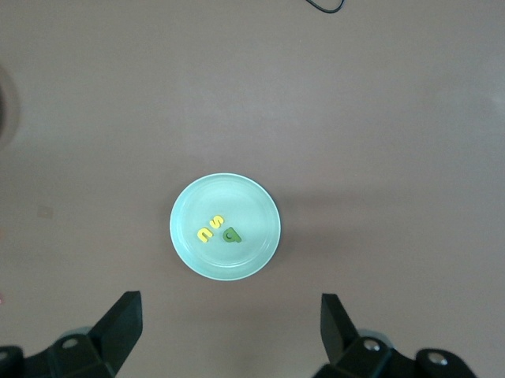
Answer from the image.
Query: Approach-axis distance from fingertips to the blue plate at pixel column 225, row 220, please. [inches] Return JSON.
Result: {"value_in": 15.7}
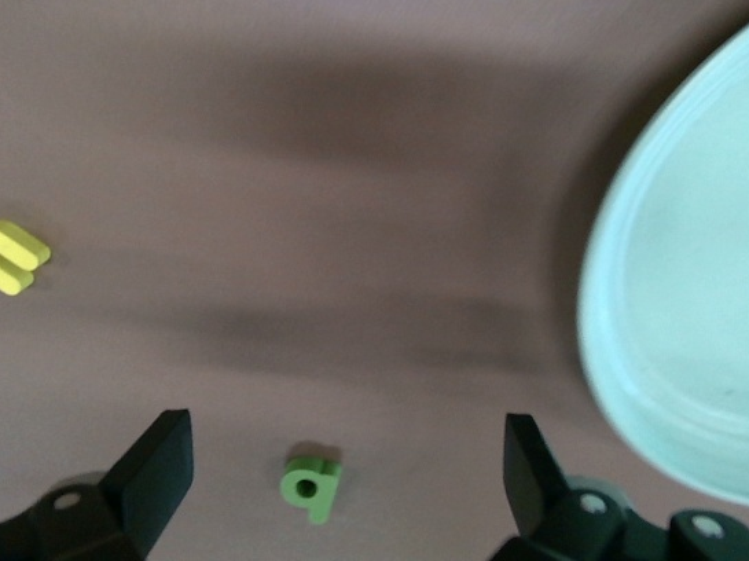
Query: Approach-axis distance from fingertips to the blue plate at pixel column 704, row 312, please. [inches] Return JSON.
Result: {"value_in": 1.2}
